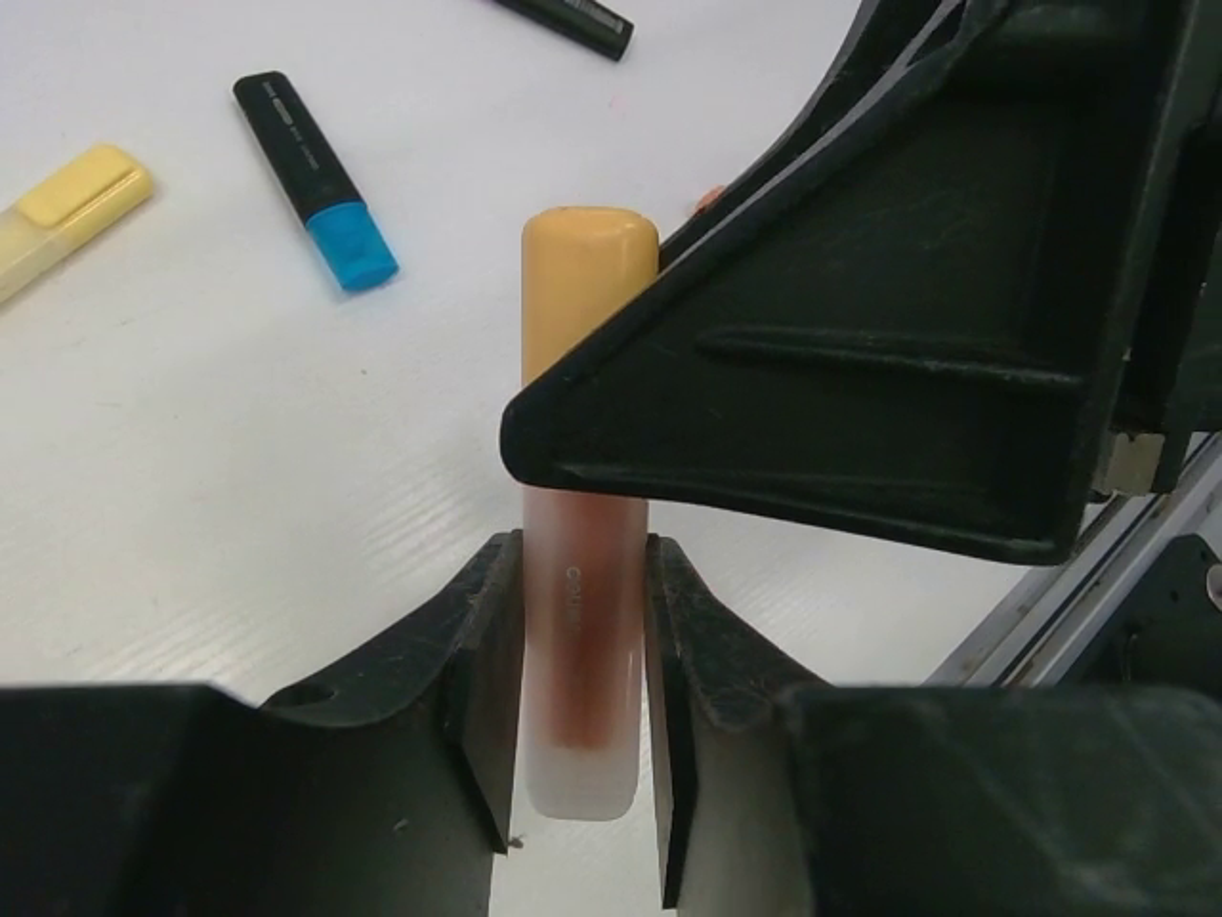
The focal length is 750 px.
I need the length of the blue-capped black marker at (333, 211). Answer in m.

Maybe 0.10 metres.

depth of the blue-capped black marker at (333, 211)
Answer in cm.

I'd estimate 30 centimetres.

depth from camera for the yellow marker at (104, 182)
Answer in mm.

Roughly 277 millimetres.

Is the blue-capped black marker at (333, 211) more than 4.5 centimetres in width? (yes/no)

no

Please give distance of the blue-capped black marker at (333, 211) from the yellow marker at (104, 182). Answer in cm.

8 centimetres

